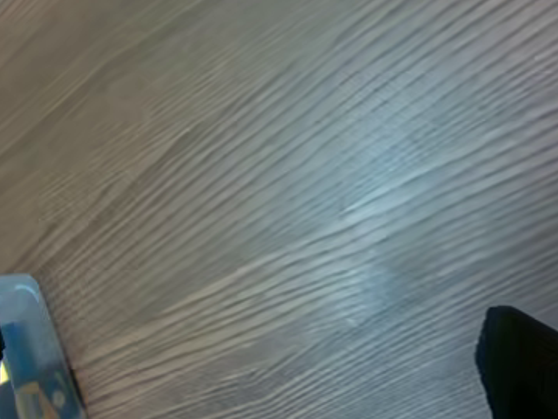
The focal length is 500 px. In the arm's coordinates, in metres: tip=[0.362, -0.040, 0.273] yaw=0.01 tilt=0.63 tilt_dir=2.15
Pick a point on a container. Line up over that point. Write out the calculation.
Container: at (36, 401)
Where the gripper would land: (380, 234)
Error right in the image: about -0.265 m
Error up in the image: about -0.137 m
Image right, in the arm's axes = (cos(yaw), sin(yaw)) = (cos(0.01), sin(0.01)) = (1.000, 0.010)
Image up, in the arm's axes = (-sin(yaw), cos(yaw)) = (-0.010, 1.000)
Move = error right * image right + error up * image up = -0.265 * (1.000, 0.010) + (-0.137) * (-0.010, 1.000) = (-0.264, -0.140) m
Target = tip + move = (0.362, -0.040) + (-0.264, -0.140) = (0.098, -0.180) m
Distance to move = sqrt((-0.264)^2 + (-0.140)^2) = 0.299 m
Lined up already (within 0.02 m)? 0.299 >= 0.02, so no
